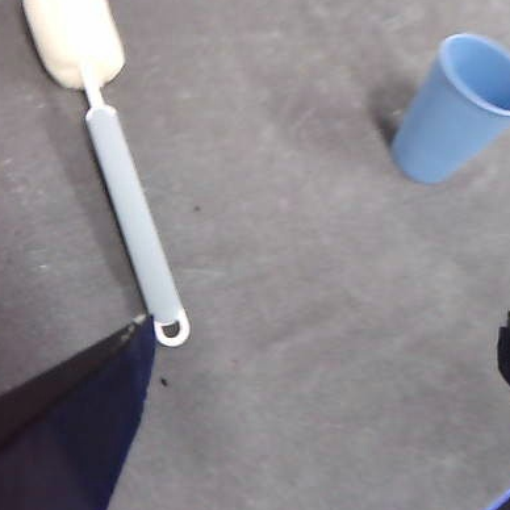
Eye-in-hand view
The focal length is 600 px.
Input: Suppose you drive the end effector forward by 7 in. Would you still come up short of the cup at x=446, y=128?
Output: Yes.
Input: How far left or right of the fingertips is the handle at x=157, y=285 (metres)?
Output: Approximately 0.101 m left.
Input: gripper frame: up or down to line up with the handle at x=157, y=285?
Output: Go down.
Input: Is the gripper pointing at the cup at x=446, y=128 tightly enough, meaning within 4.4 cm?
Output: No.
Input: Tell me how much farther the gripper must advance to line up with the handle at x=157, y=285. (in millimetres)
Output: Around 199 mm forward.
